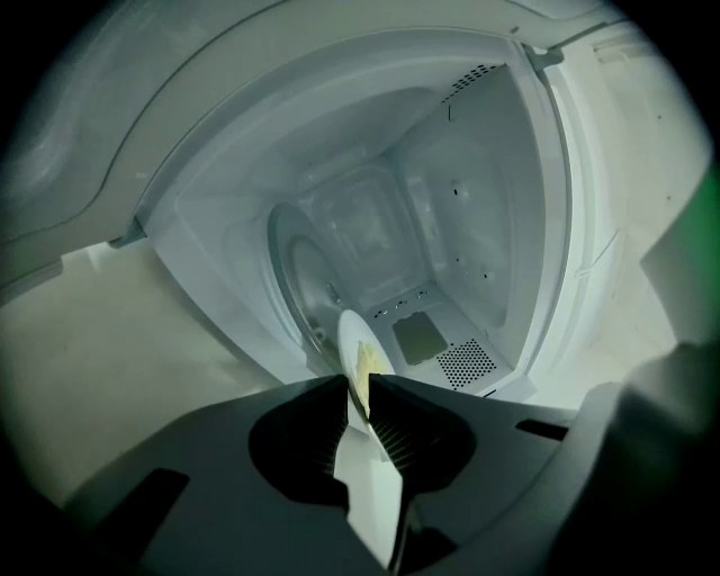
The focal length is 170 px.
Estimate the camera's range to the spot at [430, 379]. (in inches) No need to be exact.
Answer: 9 inches.
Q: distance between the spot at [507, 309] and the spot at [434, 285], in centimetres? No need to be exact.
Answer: 21 centimetres.
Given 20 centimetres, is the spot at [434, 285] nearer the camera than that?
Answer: No.
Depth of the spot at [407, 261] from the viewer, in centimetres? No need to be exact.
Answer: 36 centimetres.
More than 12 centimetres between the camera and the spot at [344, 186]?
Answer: Yes.
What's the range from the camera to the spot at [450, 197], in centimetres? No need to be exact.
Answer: 19 centimetres.
